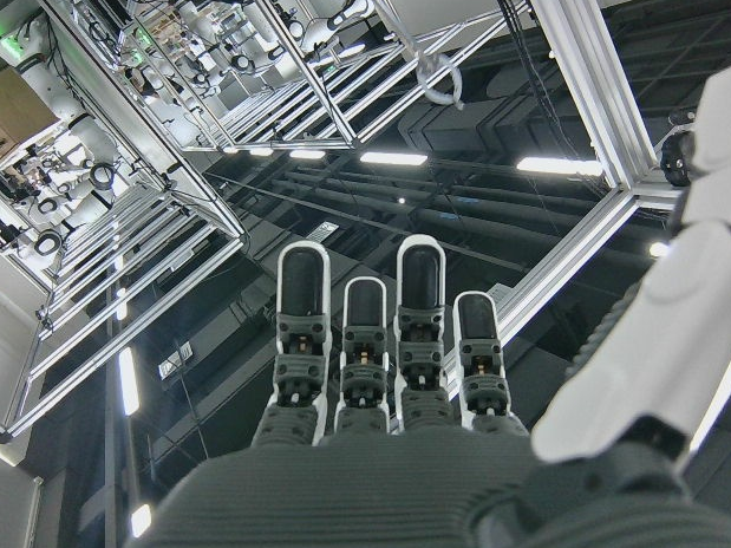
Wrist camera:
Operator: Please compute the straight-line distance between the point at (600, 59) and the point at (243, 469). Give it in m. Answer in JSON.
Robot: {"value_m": 0.670}
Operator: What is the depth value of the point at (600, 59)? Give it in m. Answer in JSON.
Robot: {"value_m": 0.637}
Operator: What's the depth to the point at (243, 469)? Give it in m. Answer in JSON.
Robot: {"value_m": 0.111}
